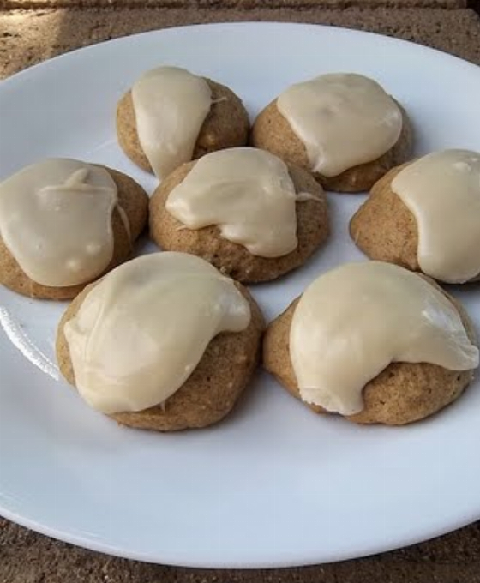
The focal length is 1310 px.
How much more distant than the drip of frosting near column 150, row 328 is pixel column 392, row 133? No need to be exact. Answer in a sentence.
Pixel column 392, row 133 sits 8 cm further back.

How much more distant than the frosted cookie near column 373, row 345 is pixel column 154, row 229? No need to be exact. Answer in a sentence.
Pixel column 154, row 229 sits 7 cm further back.

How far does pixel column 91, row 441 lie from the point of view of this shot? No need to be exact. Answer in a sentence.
I'd say 42 cm.

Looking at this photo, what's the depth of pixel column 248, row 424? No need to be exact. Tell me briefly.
About 42 cm.

